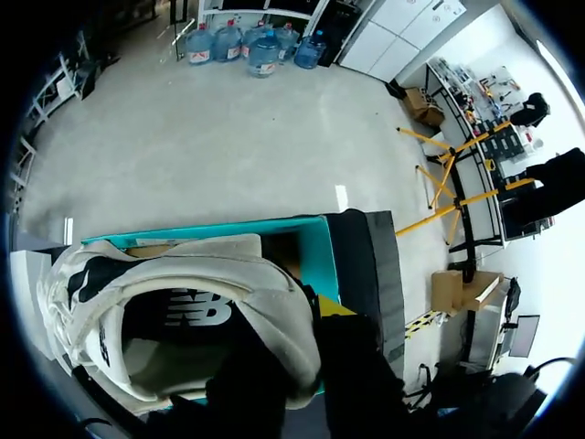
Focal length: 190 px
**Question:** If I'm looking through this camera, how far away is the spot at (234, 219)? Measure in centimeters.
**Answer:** About 109.7 cm

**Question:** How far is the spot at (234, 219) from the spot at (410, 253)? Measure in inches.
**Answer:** About 57.9 in

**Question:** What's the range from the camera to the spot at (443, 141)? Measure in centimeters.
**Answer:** About 166.2 cm

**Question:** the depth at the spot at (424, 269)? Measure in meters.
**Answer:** About 1.582 m

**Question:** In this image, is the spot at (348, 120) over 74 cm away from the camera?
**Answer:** Yes

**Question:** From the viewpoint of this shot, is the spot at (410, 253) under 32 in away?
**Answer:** No

